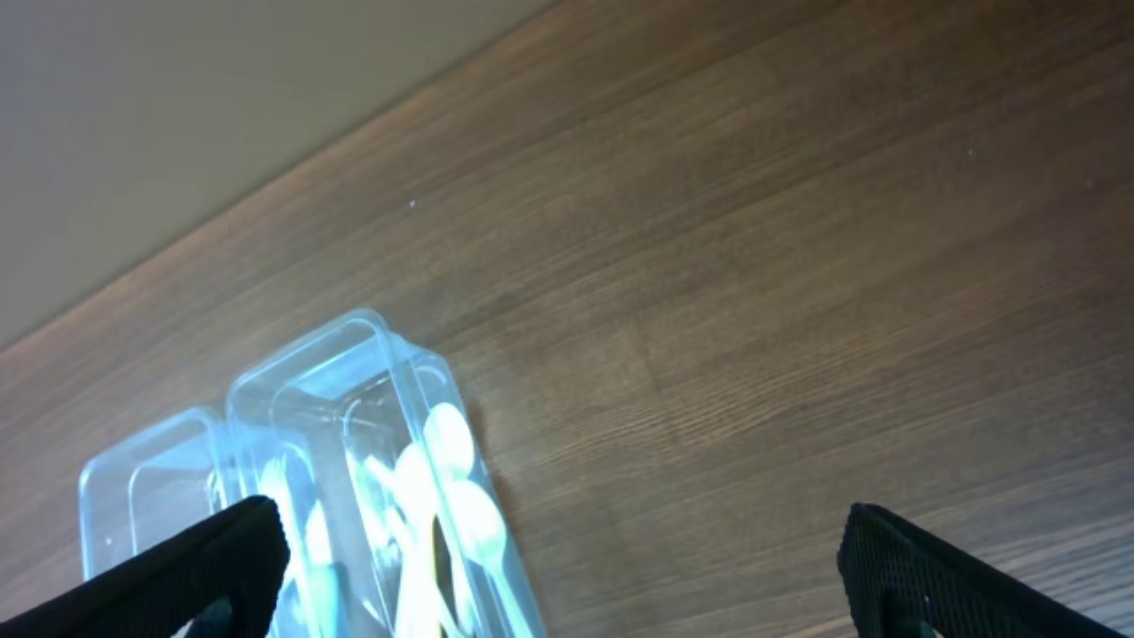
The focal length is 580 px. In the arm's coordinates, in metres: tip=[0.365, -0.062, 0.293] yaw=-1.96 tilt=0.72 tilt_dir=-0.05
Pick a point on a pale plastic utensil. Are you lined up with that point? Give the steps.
Pale plastic utensil: at (482, 532)
Spot straight below the gripper: (691, 477)
Offset right in the picture ≈ -0.148 m
Offset up in the picture ≈ -0.040 m
Picture right, in the arm's axes = (cos(yaw), sin(yaw)) = (cos(-1.96), sin(-1.96)) = (-0.379, -0.925)
Picture up, in the arm's axes = (-sin(yaw), cos(yaw)) = (0.925, -0.379)
Move = offset right · picture right + offset up · picture up = -0.148 · (-0.379, -0.925) + (-0.040) · (0.925, -0.379) = (0.019, 0.152) m
Target = tip + move = (0.365, -0.062) + (0.019, 0.152) = (0.384, 0.090) m
Distance to move = √(0.019² + 0.152²) = 0.153 m
Lined up (within 0.02 m)? 0.153 ≥ 0.02, so no
